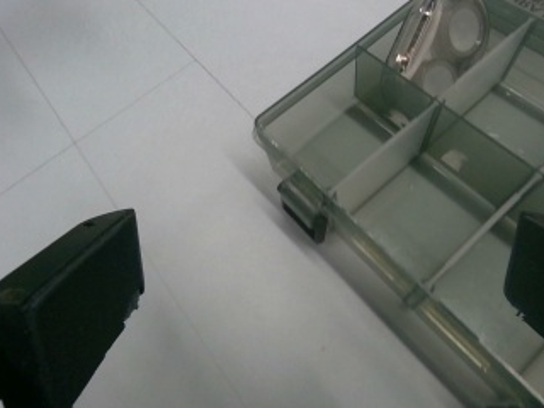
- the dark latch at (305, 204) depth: 16 cm.
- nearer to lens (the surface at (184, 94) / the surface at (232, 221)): The surface at (232, 221).
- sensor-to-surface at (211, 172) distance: 21 cm.
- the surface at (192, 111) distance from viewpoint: 23 cm.
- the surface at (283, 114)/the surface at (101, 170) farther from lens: The surface at (101, 170).
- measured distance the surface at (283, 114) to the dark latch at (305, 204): 5 cm.
